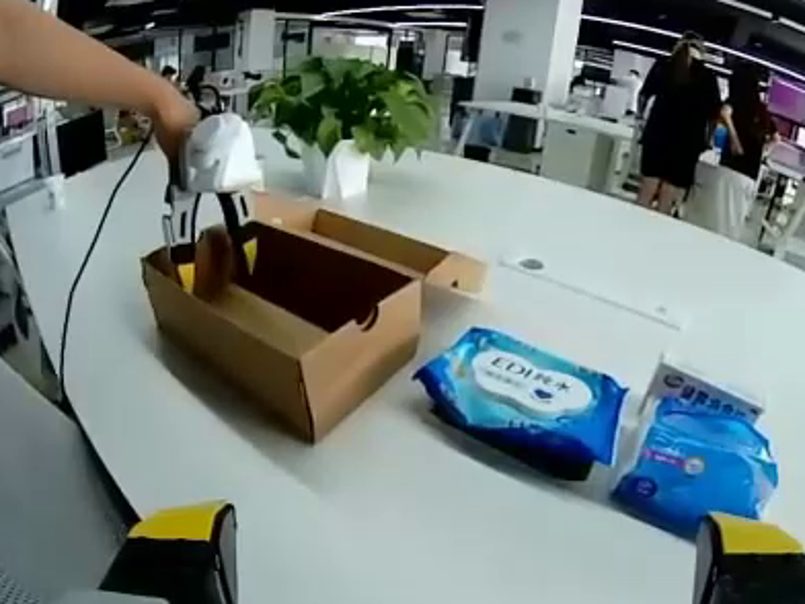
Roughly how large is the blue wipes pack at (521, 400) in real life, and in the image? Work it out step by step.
True span ≈ 16.8 cm
Edge pixels: (429, 363), (615, 439)
Span in pixels = sqrt((615 - 429)^2 + (439 - 363)^2) = 201 px
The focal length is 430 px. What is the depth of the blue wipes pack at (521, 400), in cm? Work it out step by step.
Distance from the camera = focal length * true span / span in pixels = 430 * 16.8 / 201 = 35.9 cm
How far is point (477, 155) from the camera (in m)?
4.252
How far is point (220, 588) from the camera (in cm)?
6.8
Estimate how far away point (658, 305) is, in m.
0.615
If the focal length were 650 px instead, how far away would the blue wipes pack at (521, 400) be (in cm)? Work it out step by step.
Distance from the camera = focal length * true span / span in pixels = 650 * 16.8 / 201 = 54.3 cm
